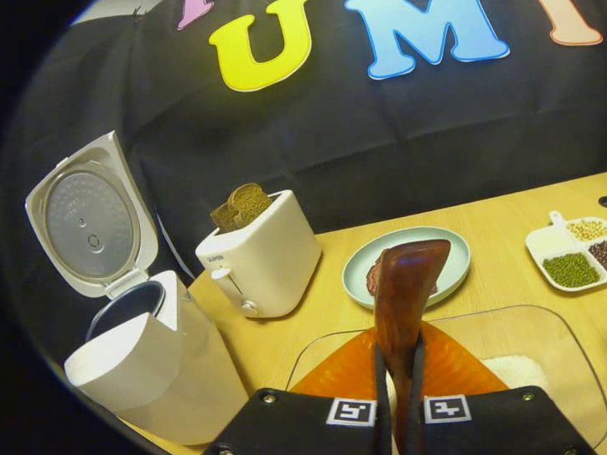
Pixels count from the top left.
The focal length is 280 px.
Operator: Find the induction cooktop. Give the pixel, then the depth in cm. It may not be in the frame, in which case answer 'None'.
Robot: None
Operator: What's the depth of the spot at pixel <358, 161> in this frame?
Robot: 60cm
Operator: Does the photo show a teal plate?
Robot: Yes
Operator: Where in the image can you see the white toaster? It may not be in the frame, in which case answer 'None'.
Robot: <260, 258>
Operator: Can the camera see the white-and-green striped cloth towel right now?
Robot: No
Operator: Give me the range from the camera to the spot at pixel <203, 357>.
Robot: 27cm
